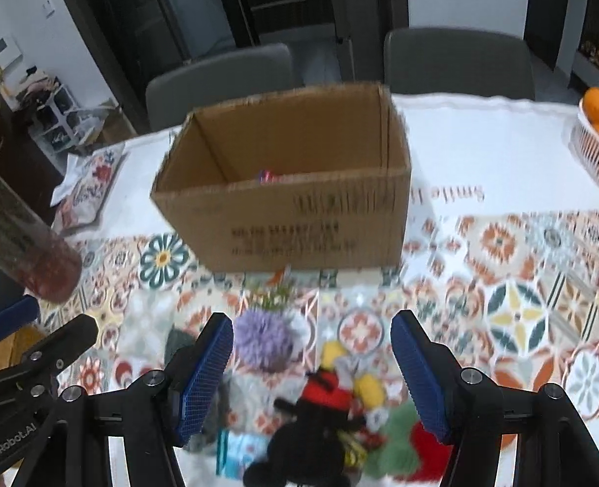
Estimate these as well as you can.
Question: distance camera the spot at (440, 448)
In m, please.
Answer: Approximately 0.175m.

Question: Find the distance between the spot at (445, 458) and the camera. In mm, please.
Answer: Approximately 170mm.

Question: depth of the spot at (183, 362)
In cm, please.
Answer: Approximately 8.6cm.

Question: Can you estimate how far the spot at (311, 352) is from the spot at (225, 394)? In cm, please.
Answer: Approximately 10.7cm.

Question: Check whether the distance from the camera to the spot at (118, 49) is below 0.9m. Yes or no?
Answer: No.

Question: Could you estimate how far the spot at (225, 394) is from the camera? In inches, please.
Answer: Approximately 11.7in.

